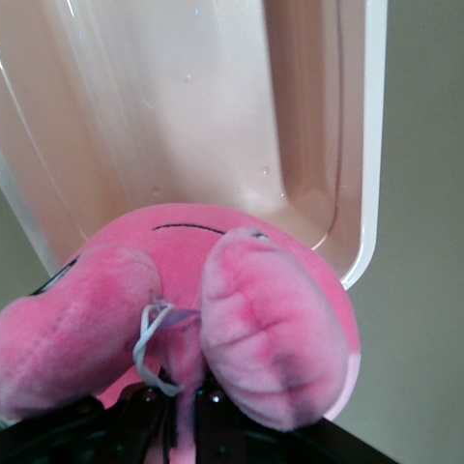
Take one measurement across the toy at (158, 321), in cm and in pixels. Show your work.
Actual size ~ 9.7 cm
Edges: (33, 294), (358, 366)
Size in pixels = sqrt((358 - 33)**2 + (366 - 294)**2) = 333 px
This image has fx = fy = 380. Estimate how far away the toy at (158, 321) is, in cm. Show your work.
Distance from the camera = focal length * actual size / size in pixels = 380 * 9.7 / 333 = 11.1 cm
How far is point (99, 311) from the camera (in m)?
0.10
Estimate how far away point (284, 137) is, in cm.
36.4
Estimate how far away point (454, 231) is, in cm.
44.0
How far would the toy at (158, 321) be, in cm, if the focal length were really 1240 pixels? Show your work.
Distance from the camera = focal length * actual size / size in pixels = 1240 * 9.7 / 333 = 36.1 cm
